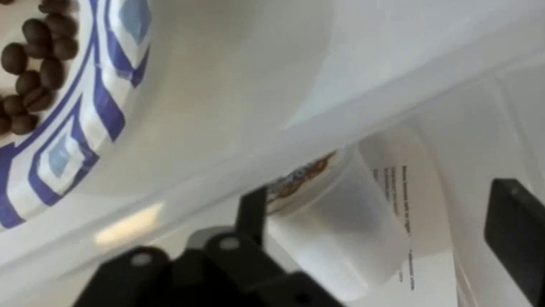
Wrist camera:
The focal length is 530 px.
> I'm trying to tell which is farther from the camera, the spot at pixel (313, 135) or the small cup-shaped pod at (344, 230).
spot at pixel (313, 135)
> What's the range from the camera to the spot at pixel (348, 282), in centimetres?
18.7
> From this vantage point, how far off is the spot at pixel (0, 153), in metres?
0.198
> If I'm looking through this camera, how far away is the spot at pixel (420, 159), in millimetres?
225
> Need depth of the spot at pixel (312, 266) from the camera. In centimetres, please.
18.7
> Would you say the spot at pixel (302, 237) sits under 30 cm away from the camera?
Yes.
